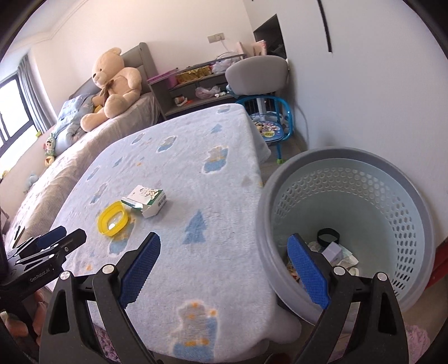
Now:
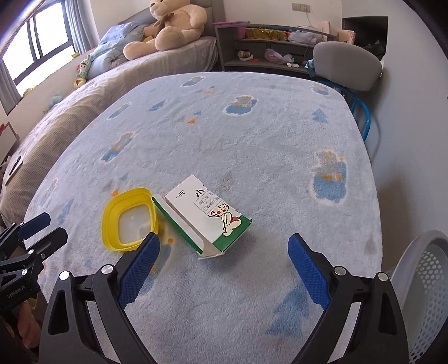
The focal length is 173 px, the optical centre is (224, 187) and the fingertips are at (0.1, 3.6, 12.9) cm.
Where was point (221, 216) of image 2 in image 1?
[150, 193]
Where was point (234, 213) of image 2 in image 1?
[155, 190]
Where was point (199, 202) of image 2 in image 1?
[141, 193]
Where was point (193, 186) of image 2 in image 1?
[138, 188]
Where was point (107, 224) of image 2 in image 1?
[101, 227]
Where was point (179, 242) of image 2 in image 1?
[138, 219]
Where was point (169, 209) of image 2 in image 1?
[128, 200]
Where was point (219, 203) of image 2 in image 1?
[149, 190]
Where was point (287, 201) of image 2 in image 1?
[188, 181]
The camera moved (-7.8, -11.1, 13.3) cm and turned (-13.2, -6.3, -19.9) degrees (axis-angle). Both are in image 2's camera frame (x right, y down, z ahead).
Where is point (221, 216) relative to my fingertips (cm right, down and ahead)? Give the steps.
In image 1: (150, 193)
Lens distortion: small
With the camera's turn undone = (150, 193) rotated by (13.2, 6.3, 19.9) degrees = (178, 132)
Parallax in y = 132 - 216 = -84 px
Pixels from centre = 132 - 187 = -55 px
Depth = (focal length · move down - pixels from centre · move ahead) / parallax = (173 · (-11.1) - (-55) · 13.3) / (-84) = (-1920.3 - (-731.5)) / (-84) = -1188.8 / (-84) = 14.2 cm
Right of the camera = (x - centre x) · depth / focal length = (221 - 224) · 14.2 / 173 = -0.2 cm
Down from the camera = (y - centre y) · depth / focal length = (216 - 187) · 14.2 / 173 = 2.4 cm
Offset = (right, down, depth) - fingertips = (-0.2, 2.4, 14.2) - (0.1, 3.6, 12.9) = (-0.3, -1.2, 1.3) cm
Between the fingers? no
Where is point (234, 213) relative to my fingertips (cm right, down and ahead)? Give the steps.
In image 1: (155, 190)
Lens distortion: small
With the camera's turn undone = (155, 190) rotated by (13.2, 6.3, 19.9) degrees = (184, 130)
Parallax in y = 130 - 213 = -83 px
Pixels from centre = 130 - 187 = -57 px
Depth = (focal length · move down - pixels from centre · move ahead) / parallax = (173 · (-11.1) - (-57) · 13.3) / (-83) = (-1920.3 - (-758.1)) / (-83) = -1162.2 / (-83) = 14.0 cm
Right of the camera = (x - centre x) · depth / focal length = (234 - 224) · 14.0 / 173 = 0.8 cm
Down from the camera = (y - centre y) · depth / focal length = (213 - 187) · 14.0 / 173 = 2.1 cm
Offset = (right, down, depth) - fingertips = (0.8, 2.1, 14.0) - (0.1, 3.6, 12.9) = (0.7, -1.5, 1.1) cm
Between the fingers? maybe
